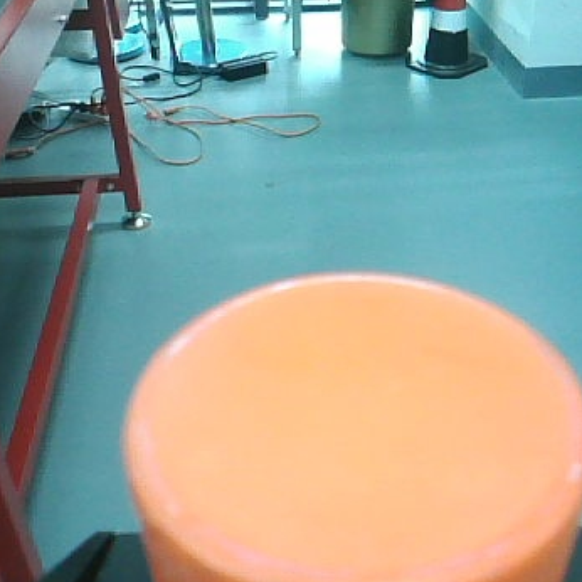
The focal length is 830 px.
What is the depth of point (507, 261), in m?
2.133
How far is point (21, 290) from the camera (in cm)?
204.3
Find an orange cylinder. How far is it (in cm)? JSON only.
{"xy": [359, 449], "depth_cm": 8.6}
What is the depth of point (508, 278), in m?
2.070
